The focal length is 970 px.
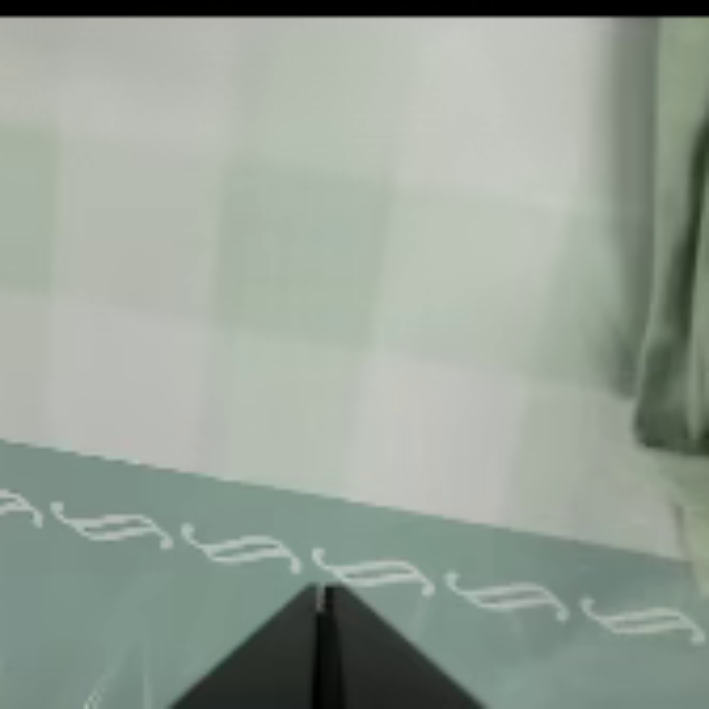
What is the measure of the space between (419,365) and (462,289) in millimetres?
21

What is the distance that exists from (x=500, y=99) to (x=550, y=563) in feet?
0.377

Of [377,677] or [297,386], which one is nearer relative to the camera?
[377,677]

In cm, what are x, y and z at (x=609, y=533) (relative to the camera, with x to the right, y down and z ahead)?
(6.5, 4.6, 24.6)

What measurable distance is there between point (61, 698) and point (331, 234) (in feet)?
0.507

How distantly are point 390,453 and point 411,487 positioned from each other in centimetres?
1.1

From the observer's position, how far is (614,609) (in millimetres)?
251

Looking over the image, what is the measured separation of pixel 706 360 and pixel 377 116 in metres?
0.093

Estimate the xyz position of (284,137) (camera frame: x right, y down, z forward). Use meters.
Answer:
(-0.016, -0.050, 0.228)

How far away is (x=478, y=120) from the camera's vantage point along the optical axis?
0.224 meters

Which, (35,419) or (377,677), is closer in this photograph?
(377,677)

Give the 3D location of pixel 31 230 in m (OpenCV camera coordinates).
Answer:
(-0.079, -0.030, 0.237)

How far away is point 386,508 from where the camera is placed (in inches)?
9.74

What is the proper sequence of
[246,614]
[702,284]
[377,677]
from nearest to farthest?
[377,677], [702,284], [246,614]

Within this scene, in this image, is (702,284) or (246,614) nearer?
(702,284)

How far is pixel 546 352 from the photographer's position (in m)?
0.236

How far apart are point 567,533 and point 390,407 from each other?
0.184ft

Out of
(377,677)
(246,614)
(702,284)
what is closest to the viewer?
(377,677)

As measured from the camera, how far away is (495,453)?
242 millimetres

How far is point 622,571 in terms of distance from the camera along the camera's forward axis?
0.813 feet

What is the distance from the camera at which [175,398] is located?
9.63 inches

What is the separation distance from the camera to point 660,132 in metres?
0.221

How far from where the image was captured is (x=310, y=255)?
23.4cm
